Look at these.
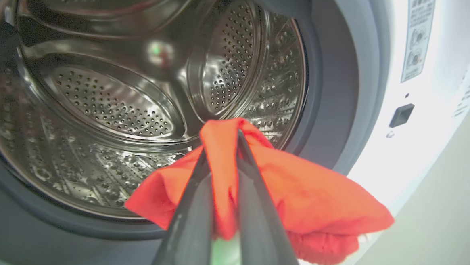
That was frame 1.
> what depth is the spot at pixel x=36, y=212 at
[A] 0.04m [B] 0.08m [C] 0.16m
C
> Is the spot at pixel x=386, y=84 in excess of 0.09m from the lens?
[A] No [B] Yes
B
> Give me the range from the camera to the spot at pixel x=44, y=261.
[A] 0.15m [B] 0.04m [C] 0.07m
A
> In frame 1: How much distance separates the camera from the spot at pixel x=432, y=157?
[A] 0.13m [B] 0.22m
B
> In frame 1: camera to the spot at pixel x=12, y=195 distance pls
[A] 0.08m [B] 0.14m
B
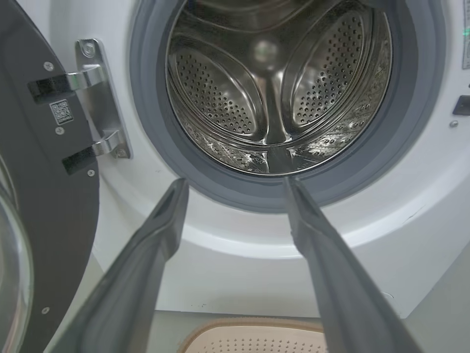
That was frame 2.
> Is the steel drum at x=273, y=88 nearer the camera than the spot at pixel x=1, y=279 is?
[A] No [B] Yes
A
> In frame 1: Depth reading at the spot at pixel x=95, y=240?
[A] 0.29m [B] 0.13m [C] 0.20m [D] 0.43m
C
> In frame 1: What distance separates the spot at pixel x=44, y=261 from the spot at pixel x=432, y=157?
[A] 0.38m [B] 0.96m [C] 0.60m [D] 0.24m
A
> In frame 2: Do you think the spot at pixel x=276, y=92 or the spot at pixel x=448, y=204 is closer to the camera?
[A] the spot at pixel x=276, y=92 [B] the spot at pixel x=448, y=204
B
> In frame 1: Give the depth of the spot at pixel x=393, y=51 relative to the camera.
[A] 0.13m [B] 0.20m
A
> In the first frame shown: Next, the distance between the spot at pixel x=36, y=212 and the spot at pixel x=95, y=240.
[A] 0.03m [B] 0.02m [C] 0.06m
C
